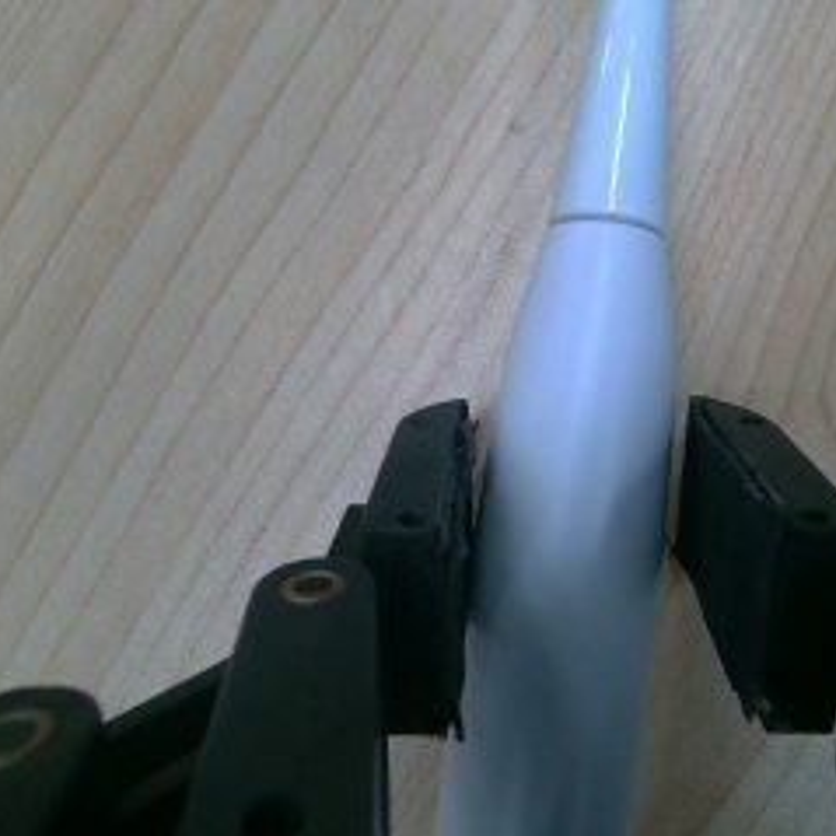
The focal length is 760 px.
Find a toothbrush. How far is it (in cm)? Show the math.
Location: (540, 771)
Edge pixels: (496, 412), (670, 433)
Size in pixels = √((670 - 496)² + (433 - 412)²) = 175 px
Real size ≈ 2.0 cm
Distance = focal length · real size / size in pixels = 760 · 2.0 / 175 = 8.7 cm
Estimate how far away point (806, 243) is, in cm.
11.1
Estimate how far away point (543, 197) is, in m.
0.11
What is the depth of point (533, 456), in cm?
8.4
